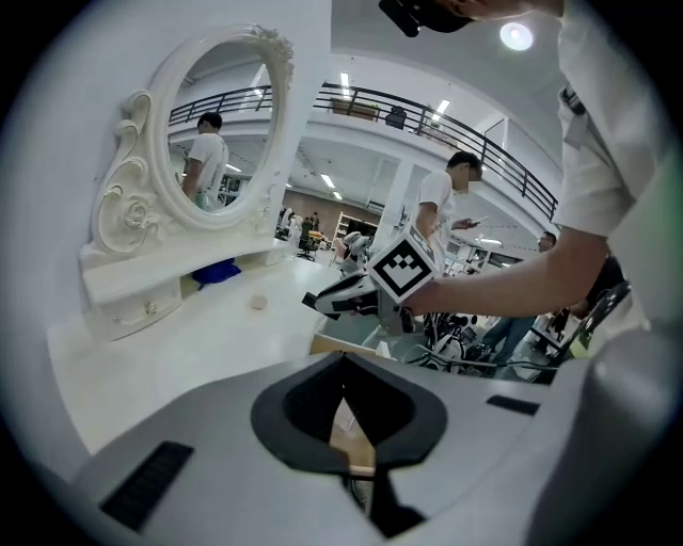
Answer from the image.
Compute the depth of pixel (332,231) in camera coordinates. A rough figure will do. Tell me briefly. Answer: The depth is 5.2 metres.
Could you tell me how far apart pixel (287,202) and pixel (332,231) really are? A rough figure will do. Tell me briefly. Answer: My estimate is 1.9 metres.
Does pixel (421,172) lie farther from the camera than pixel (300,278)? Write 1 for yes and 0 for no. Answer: 1
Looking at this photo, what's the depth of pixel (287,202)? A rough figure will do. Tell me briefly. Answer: 5.1 metres or so.
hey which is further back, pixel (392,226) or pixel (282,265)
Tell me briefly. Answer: It would be pixel (392,226).
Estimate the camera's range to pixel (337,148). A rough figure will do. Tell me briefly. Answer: Approximately 2.8 metres.
